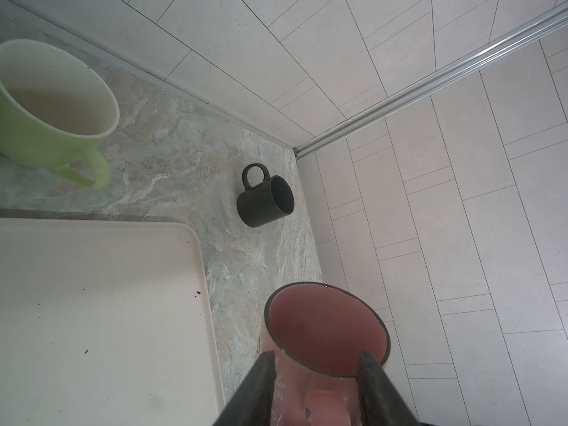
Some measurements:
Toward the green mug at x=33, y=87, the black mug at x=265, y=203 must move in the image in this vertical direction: up.
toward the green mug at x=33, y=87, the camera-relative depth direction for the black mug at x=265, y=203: closer
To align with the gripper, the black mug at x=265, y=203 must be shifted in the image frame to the right.
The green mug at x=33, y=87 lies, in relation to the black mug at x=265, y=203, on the left side of it in the image.
